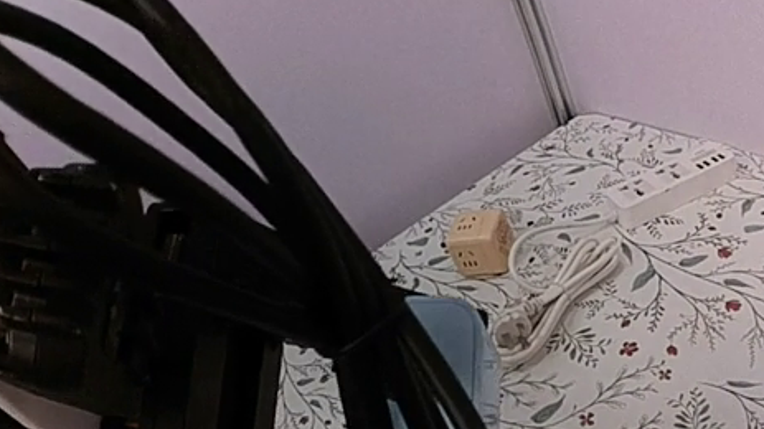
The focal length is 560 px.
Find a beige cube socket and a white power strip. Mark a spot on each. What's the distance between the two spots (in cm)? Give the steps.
Beige cube socket: at (476, 243), depth ~ 59.6 cm
White power strip: at (679, 185), depth ~ 57.0 cm
Gap in the image plane ~ 23.4 cm
Depth gap = 59.6 - 57.0 = 2.6 cm
Total distance = sqrt(gap in the image plane**2 + depth gap**2) = sqrt(23.4**2 + 2.6**2) = 23.5 cm
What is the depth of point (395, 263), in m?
0.729
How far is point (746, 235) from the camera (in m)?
0.505
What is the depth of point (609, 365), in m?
0.463
